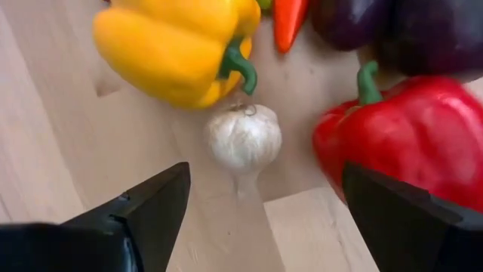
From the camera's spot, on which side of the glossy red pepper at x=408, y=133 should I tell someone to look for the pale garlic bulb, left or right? Left
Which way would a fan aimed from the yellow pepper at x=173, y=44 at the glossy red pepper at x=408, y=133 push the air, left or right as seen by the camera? Right
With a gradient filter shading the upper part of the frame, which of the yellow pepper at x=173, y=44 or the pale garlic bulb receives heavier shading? The yellow pepper
